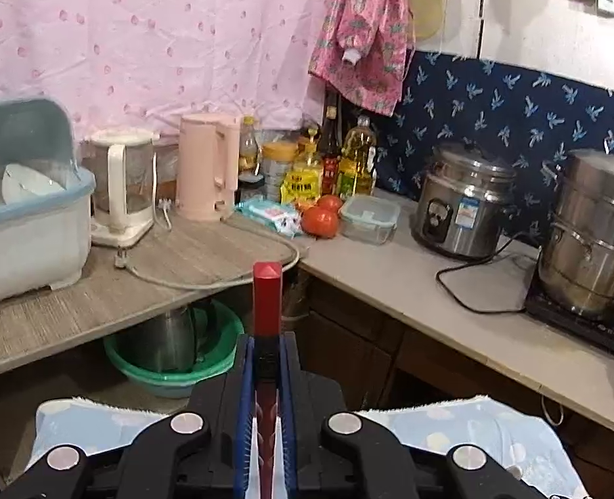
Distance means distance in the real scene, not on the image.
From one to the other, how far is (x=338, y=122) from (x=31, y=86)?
87.0 centimetres

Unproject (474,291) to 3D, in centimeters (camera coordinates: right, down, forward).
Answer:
(38.8, 9.6, 87.6)

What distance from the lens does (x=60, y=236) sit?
553mm

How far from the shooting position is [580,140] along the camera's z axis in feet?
3.006

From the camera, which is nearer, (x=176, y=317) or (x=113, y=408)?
(x=113, y=408)

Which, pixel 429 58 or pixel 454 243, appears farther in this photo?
pixel 429 58

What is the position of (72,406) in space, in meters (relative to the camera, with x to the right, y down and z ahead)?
(-0.308, 0.214, 0.446)

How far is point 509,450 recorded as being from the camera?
0.471 metres

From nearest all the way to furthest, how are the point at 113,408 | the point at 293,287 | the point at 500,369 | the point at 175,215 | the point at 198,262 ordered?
the point at 113,408 < the point at 500,369 < the point at 198,262 < the point at 175,215 < the point at 293,287

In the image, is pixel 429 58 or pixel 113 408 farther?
pixel 429 58

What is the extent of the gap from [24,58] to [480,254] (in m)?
1.150

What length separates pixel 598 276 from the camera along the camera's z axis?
672 mm

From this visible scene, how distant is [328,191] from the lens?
120.3 centimetres

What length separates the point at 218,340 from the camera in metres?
0.966

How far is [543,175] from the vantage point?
3.395ft

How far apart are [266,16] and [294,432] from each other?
1.209 m

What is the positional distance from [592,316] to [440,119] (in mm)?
762

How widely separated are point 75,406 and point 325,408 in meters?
0.505

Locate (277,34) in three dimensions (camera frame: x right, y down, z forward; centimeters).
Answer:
(-7.8, -65.4, 110.7)

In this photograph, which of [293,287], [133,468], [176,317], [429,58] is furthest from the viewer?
[429,58]

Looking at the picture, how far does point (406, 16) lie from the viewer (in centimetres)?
108.7

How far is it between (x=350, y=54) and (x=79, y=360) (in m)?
1.130

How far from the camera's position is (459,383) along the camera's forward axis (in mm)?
790
